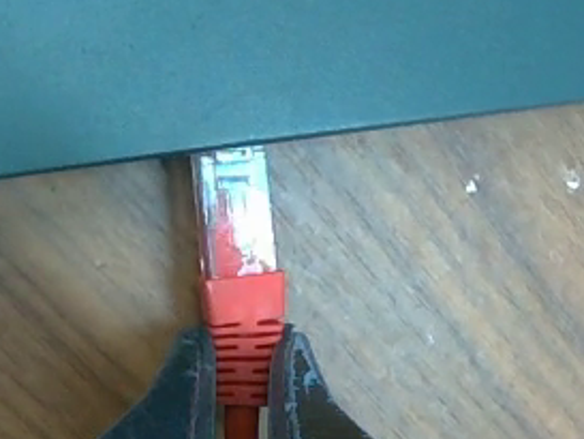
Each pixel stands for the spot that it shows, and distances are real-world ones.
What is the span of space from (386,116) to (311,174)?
2.7 cm

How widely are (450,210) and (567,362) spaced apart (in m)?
0.041

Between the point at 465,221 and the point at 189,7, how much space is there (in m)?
0.071

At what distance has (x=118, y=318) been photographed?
147 millimetres

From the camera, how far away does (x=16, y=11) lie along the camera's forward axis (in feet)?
0.385

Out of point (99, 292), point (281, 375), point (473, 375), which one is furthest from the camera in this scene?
point (473, 375)

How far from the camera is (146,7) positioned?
0.122 metres

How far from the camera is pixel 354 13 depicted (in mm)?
130

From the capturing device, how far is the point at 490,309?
0.167 m

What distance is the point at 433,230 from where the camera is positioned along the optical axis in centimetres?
16.3

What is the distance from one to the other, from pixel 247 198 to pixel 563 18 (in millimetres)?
59

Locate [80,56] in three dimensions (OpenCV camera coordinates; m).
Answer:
(-0.030, -0.023, 0.120)

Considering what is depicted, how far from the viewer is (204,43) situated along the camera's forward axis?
0.124m

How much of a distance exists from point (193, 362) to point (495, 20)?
0.235 feet

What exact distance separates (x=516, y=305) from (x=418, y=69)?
5.9 centimetres

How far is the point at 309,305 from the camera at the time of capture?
157mm

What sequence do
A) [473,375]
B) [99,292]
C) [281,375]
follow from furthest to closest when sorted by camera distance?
[473,375], [99,292], [281,375]

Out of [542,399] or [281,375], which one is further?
[542,399]

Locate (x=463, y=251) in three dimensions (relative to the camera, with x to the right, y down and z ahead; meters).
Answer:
(0.033, 0.006, 0.165)

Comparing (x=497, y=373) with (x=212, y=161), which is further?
(x=497, y=373)

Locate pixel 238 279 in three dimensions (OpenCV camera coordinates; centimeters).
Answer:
(-0.9, 1.0, 13.9)

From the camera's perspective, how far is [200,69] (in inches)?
4.89
